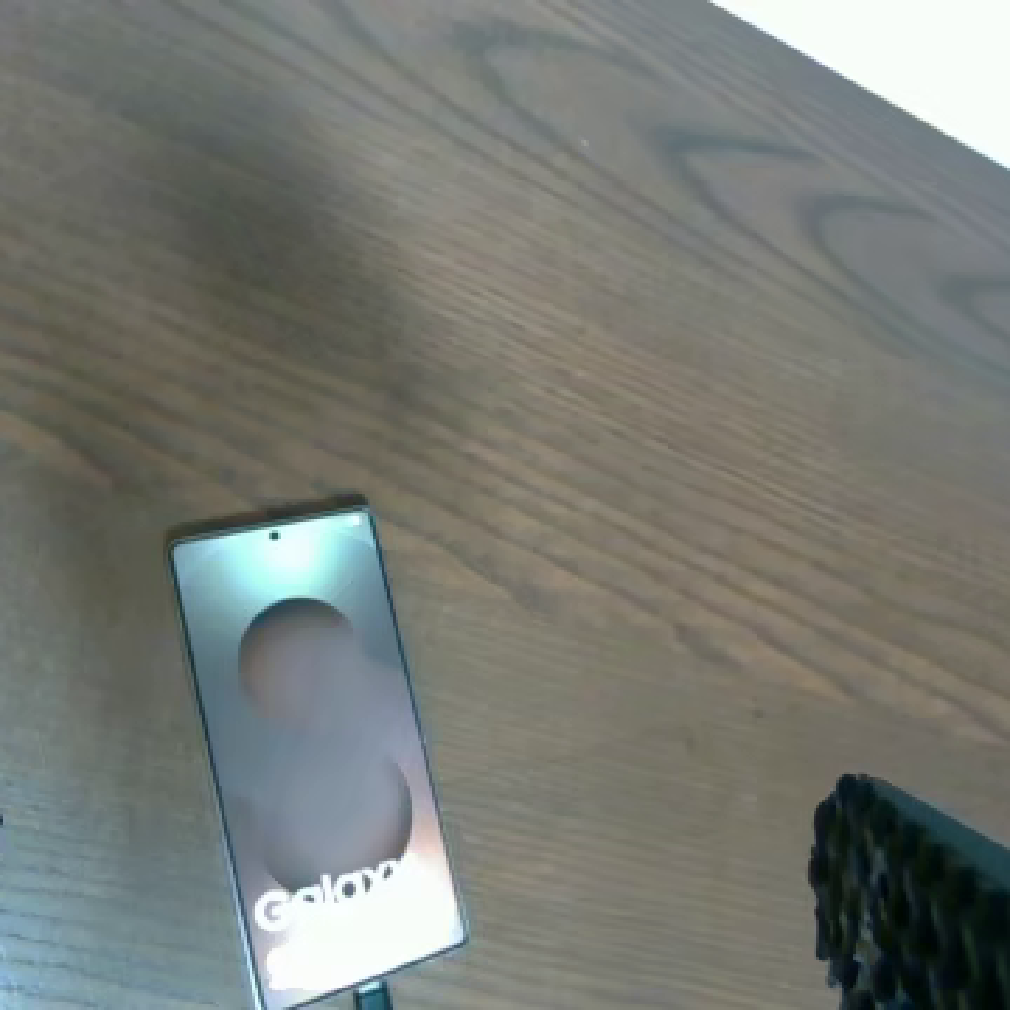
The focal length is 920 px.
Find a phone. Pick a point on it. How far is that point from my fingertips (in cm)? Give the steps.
Where the fingertips would meet: pixel (396, 828), depth ~ 9.5 cm
Phone: pixel (295, 655), depth ~ 32.4 cm
Forward = object depth - fingertip depth = 32.4 - 9.5 = 22.9 cm
Right of the fingertips ~ -3.8 cm
Down from the fingertips ~ 1.9 cm
Total distance = sqrt(forward**2 + right**2 + down**2) = sqrt(22.9**2 + (-3.8)**2 + 1.9**2) = 23.3 cm
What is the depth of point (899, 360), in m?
0.483
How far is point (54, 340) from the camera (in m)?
0.324
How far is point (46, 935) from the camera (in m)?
0.284
